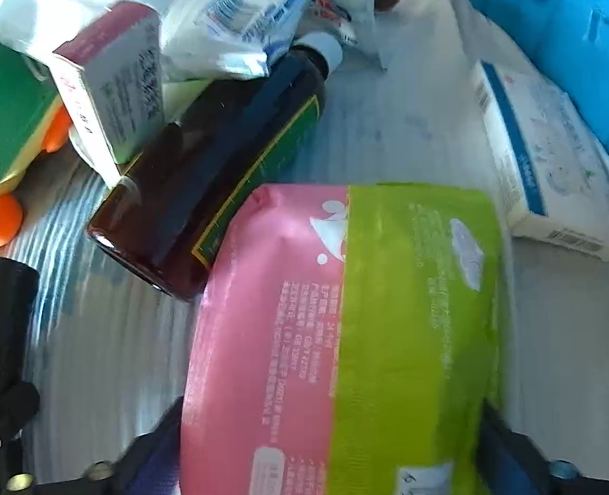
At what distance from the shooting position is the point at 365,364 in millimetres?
88

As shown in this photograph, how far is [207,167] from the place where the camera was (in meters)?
0.122

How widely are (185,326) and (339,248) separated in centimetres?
7.9

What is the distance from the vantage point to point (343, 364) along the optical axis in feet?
0.292

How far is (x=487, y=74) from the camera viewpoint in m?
0.177

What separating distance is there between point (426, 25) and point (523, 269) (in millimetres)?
236

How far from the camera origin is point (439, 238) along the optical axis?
10.5 centimetres

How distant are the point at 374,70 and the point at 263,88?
0.107 metres

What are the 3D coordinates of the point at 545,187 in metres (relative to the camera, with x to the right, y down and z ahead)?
(0.118, -0.035, 0.134)

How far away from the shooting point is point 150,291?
148 mm

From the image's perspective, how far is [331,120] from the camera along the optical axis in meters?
0.184

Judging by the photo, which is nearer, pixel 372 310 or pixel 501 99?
pixel 372 310

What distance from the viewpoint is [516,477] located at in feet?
0.198

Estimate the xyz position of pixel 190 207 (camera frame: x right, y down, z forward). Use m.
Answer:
(-0.042, -0.015, 0.118)

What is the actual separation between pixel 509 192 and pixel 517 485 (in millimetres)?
133

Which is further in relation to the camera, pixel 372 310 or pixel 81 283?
pixel 81 283

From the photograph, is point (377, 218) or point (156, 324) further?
point (156, 324)

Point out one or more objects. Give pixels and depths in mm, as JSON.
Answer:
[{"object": "wipes pack", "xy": [339, 395], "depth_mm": 85}]
